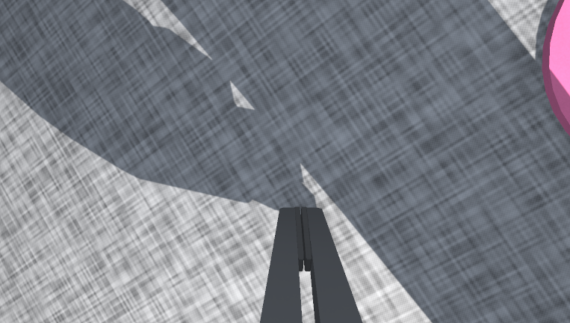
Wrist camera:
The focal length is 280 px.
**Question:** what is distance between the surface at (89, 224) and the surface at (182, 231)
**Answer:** 2.3 in

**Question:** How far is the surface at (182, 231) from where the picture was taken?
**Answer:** 5.8 in

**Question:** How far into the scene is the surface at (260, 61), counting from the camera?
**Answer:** 5.4 in

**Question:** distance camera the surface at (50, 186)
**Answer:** 6.4 in

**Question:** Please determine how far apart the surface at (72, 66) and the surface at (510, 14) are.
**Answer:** 8.4 in

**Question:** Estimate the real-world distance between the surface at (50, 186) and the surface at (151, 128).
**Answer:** 2.9 in

